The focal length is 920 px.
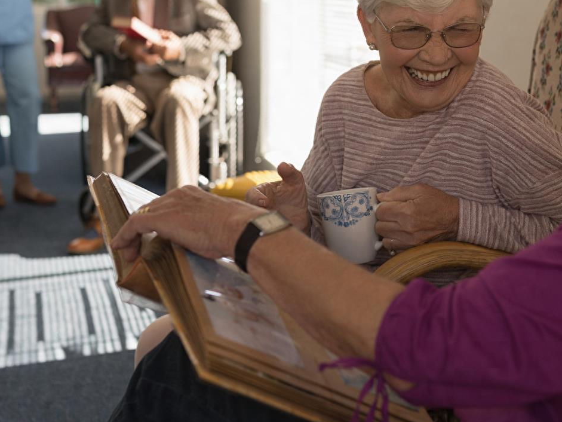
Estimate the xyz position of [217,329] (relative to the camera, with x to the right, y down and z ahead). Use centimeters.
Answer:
(-6, 12, 91)

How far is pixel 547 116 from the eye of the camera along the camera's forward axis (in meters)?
1.63

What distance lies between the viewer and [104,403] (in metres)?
2.47

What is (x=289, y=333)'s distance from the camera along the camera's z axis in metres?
1.04

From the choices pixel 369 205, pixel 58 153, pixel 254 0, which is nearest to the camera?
pixel 369 205

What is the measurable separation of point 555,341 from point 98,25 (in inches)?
148

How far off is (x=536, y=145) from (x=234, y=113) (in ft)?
10.2

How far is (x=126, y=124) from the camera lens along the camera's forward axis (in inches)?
158

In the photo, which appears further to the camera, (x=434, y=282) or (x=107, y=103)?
(x=107, y=103)

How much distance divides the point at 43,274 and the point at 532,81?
7.58 feet

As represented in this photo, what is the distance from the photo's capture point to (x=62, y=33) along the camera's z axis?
7.64m

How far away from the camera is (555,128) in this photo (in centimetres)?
156

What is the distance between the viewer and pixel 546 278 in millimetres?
812

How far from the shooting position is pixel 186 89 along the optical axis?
404cm

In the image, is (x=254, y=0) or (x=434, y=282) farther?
(x=254, y=0)

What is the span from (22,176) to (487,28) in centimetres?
312

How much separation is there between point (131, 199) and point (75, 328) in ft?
5.93

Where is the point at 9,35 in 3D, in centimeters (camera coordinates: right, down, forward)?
(-134, -87, 452)

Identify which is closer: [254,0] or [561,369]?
[561,369]

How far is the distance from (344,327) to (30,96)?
4.03 m

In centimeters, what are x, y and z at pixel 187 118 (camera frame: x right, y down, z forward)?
(-41, -41, 402)

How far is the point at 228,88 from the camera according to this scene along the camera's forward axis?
443cm

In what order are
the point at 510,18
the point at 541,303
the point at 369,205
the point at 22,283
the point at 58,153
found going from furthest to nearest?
the point at 58,153 → the point at 22,283 → the point at 510,18 → the point at 369,205 → the point at 541,303
